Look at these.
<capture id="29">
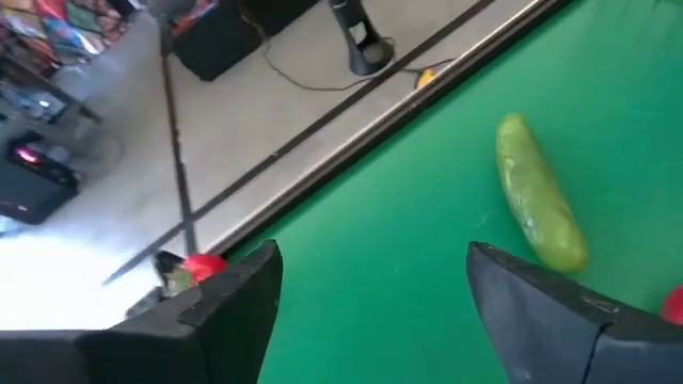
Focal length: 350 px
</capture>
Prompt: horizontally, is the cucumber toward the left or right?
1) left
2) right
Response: 2) right

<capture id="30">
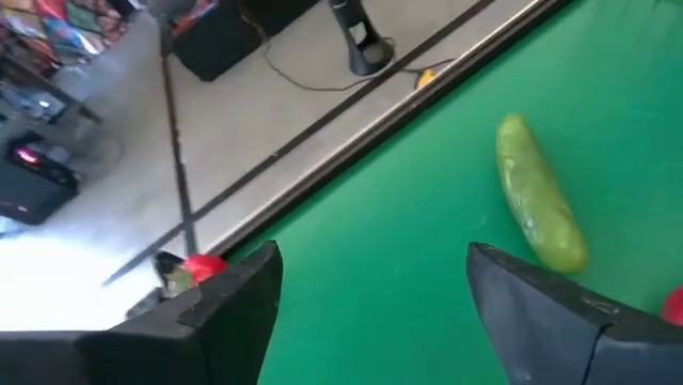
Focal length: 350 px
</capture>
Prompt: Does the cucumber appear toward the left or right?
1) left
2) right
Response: 2) right

